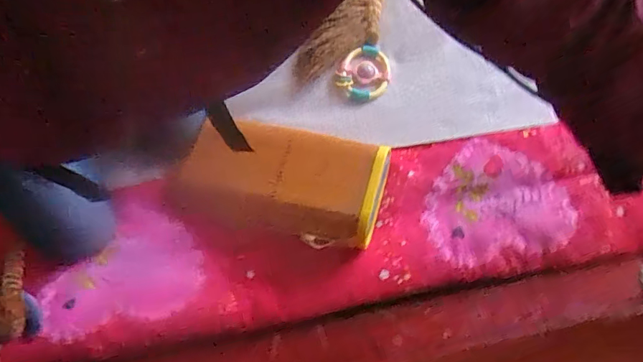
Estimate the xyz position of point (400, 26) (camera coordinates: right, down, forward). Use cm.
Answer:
(15.2, -29.8, 89.0)

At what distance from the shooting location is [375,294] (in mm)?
712

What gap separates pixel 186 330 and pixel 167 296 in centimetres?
6.0

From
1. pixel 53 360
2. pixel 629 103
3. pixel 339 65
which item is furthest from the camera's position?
pixel 339 65

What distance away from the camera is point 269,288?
2.378ft

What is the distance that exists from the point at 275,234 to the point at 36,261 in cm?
35.5

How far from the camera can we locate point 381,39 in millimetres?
882

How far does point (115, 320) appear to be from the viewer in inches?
26.89

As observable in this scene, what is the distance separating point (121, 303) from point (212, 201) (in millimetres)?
206

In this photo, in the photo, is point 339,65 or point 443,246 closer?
point 443,246

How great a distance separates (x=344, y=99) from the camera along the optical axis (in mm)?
852

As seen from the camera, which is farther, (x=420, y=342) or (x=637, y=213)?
(x=637, y=213)

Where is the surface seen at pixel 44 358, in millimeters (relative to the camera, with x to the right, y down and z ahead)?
(-382, 244, 632)

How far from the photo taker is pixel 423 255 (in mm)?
725

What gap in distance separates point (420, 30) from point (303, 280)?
52.6 centimetres

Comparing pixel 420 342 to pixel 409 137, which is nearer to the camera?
pixel 420 342

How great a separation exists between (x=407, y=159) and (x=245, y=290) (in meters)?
0.346

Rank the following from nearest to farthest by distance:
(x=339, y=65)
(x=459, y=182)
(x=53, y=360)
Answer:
1. (x=53, y=360)
2. (x=459, y=182)
3. (x=339, y=65)

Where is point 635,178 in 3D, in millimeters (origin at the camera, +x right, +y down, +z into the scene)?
(281, -2, 412)

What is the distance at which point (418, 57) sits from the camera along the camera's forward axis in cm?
88.5

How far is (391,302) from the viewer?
0.706 m

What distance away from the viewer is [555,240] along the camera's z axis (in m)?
0.734

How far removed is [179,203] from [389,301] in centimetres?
37.3
